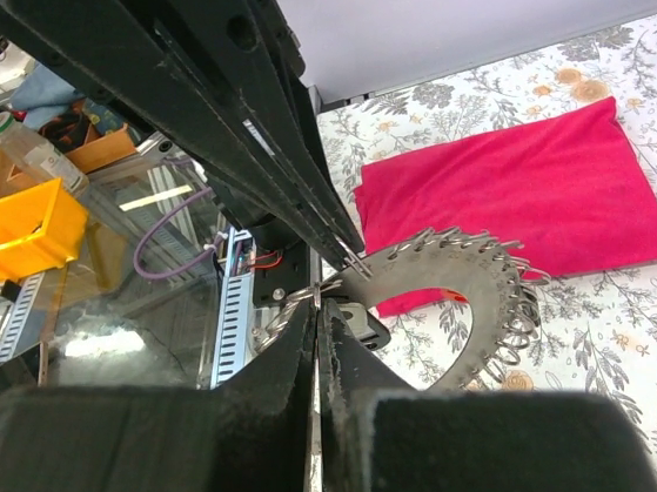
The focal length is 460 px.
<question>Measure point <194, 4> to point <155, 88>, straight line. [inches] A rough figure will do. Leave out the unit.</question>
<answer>1</answer>
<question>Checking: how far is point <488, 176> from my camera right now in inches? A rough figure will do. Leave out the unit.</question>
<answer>21</answer>
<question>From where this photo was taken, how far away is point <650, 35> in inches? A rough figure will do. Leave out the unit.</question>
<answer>23</answer>
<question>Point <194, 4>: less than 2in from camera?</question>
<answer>no</answer>
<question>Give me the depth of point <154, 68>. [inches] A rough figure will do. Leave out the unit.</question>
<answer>5</answer>
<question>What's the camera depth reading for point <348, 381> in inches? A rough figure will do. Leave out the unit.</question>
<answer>3</answer>
